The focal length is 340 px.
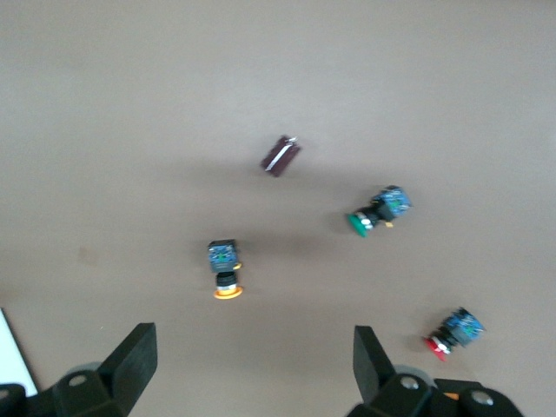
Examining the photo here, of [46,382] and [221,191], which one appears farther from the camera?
[46,382]

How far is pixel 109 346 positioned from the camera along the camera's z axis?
52.5 centimetres

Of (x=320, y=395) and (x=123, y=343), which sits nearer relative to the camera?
(x=123, y=343)

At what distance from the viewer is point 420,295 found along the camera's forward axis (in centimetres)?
49.9

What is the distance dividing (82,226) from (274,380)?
0.376 m

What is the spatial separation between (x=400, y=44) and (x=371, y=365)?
425 millimetres

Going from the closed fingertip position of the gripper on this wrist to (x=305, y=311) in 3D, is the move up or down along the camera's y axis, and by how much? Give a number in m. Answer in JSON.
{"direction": "down", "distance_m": 0.094}

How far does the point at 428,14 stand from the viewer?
0.419 meters

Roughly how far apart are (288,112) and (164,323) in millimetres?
365

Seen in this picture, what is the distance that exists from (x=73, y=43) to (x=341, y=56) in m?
0.349

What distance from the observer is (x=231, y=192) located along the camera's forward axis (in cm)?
47.0

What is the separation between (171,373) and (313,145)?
1.378 feet

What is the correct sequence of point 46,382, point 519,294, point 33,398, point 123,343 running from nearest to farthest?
point 33,398 → point 123,343 → point 519,294 → point 46,382

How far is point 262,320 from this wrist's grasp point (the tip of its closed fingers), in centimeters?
36.5

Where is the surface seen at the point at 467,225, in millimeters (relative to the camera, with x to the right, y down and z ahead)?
(267, 22, 475)

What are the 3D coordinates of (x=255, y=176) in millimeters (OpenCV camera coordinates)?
(-34, -46, 465)

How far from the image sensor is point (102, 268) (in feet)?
1.632

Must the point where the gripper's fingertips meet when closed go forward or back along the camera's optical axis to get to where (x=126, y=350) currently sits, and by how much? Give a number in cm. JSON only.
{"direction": "back", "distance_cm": 4.0}

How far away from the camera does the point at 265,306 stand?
1.662ft

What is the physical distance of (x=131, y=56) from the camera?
43.5 cm

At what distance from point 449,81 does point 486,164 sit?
4.89 inches

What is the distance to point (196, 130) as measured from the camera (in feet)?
1.487

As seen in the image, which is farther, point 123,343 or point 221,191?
point 221,191

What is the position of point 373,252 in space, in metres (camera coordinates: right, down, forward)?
(0.134, 0.061, 0.486)

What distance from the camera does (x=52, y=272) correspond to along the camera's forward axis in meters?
0.500

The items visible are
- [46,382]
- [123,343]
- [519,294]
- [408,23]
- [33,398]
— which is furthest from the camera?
[46,382]

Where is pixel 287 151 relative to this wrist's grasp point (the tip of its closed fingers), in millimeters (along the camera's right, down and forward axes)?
(20, -135, 269)
